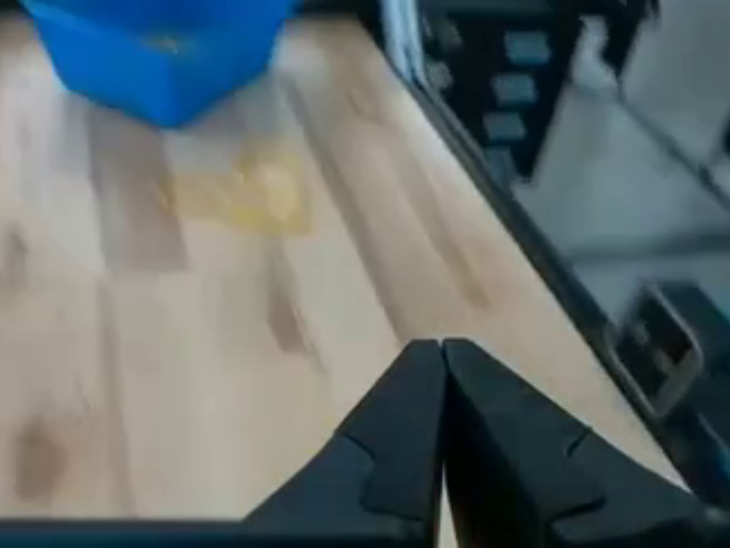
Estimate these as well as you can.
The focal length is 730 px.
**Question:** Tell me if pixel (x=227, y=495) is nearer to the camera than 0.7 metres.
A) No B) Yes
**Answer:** B)

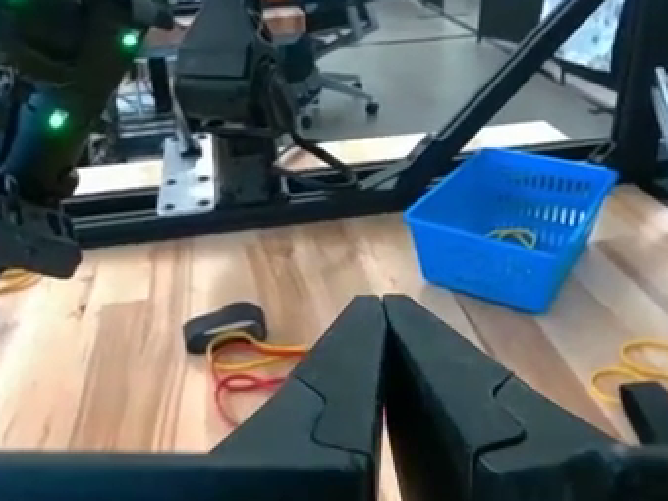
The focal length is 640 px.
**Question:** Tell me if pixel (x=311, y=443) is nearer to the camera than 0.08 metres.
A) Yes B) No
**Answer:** A)

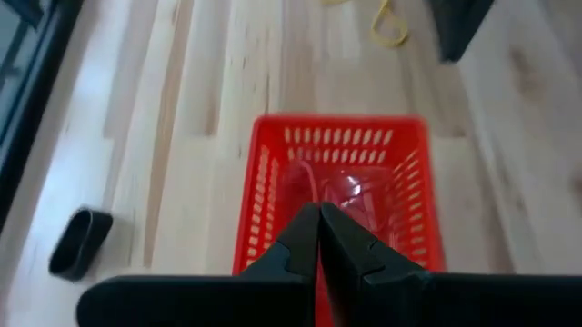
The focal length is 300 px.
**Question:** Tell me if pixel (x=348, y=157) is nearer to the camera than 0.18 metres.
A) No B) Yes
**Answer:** A)

